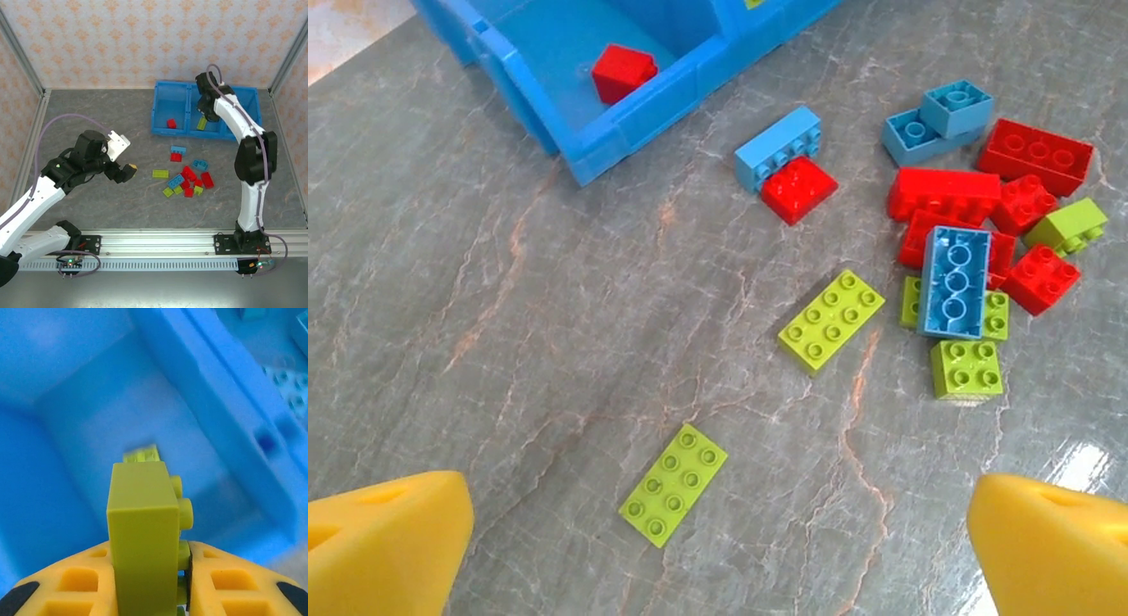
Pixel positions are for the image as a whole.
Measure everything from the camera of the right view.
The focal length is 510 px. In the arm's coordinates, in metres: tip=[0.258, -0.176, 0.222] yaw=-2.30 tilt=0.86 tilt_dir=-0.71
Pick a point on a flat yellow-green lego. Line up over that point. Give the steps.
Flat yellow-green lego: pixel (674, 484)
Spot straight below the gripper: (736, 518)
Gap right in the picture ≈ -0.034 m
Gap up in the picture ≈ 0.019 m
Picture right, in the arm's axes = (cos(yaw), sin(yaw)) = (cos(-2.30), sin(-2.30)) = (-0.666, -0.746)
Picture up, in the arm's axes = (-sin(yaw), cos(yaw)) = (0.746, -0.666)
Move = gap right × picture right + gap up × picture up = -0.034 × (-0.666, -0.746) + 0.019 × (0.746, -0.666) = (0.037, 0.013) m
Target = tip + move = (0.258, -0.176) + (0.037, 0.013) = (0.295, -0.163) m
Length of the move = √(0.037² + 0.013²) = 0.039 m
Lined up before the move (within 0.02 m)? 0.039 ≥ 0.02, so no
